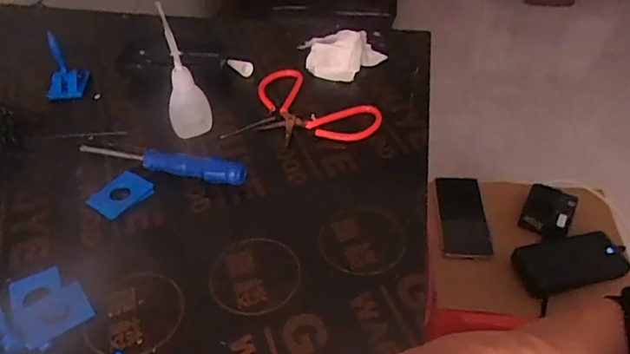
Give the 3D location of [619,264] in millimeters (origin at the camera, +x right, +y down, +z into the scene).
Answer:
(444, 127, 721)

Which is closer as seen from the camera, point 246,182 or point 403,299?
point 403,299

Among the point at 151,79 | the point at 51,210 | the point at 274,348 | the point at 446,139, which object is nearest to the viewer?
the point at 274,348

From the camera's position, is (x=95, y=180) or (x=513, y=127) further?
(x=513, y=127)

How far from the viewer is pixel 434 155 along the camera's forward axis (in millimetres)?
1463

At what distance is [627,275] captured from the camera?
718 mm

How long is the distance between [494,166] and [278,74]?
1142mm

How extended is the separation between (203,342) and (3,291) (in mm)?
146

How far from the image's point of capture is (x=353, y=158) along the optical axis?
0.426m

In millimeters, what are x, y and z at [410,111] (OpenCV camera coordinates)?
(91, -62, 469)

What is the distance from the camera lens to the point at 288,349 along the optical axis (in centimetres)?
30.6

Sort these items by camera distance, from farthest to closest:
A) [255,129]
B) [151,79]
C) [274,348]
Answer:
1. [151,79]
2. [255,129]
3. [274,348]

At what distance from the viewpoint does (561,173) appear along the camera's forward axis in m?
1.491

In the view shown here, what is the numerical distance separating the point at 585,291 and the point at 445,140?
0.800 metres

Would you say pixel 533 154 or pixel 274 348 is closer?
pixel 274 348

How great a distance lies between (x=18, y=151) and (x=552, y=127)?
1.507 m

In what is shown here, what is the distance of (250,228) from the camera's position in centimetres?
37.3

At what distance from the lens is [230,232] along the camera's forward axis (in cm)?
37.2

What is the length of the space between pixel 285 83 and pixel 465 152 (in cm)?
108.1

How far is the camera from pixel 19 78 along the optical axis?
0.534m

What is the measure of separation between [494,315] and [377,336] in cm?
44.1

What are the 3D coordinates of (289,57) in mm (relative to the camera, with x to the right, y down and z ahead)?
(-28, -132, 545)

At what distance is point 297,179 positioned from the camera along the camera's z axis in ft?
1.353
